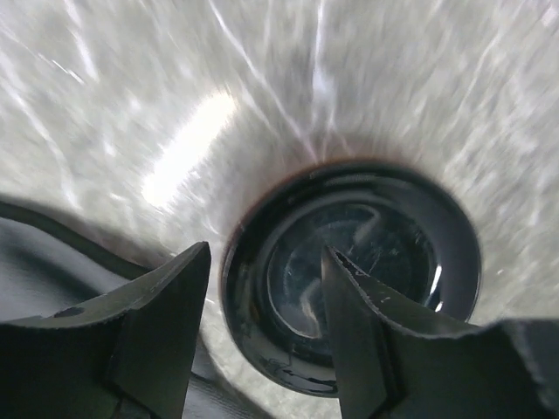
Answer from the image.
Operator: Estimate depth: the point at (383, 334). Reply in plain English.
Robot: The point at (383, 334) is at a depth of 6.5 centimetres.
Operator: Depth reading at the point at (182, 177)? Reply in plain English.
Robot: From where the picture was taken, the point at (182, 177) is about 21.2 centimetres away.
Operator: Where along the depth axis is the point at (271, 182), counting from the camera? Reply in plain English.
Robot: From the viewpoint of this photo, the point at (271, 182) is 21.5 centimetres away.
